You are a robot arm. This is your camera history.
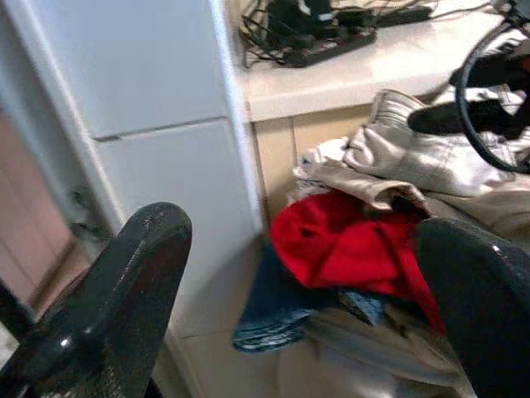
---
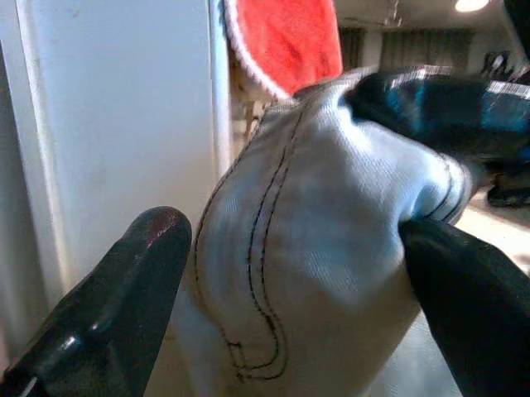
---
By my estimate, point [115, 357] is 0.061 metres from the camera.
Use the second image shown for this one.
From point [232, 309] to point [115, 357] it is 0.049 metres.
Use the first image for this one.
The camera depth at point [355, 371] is 0.304 metres.
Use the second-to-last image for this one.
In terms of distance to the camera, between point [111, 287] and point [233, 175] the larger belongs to point [233, 175].
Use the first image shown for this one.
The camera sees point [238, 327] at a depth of 0.310 metres.
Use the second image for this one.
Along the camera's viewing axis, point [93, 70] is 0.253 metres out.
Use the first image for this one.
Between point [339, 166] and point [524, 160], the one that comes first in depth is point [524, 160].
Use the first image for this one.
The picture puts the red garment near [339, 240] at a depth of 0.282 metres.
